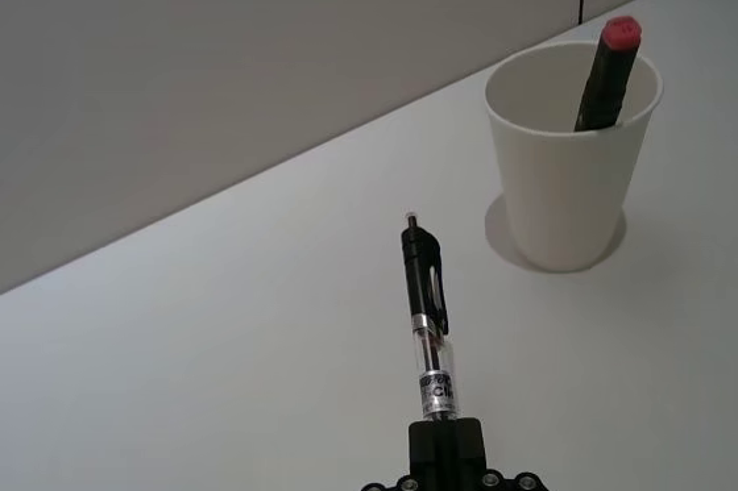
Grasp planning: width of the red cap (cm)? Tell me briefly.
roughly 1.4cm
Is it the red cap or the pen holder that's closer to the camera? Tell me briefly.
The red cap is nearer.
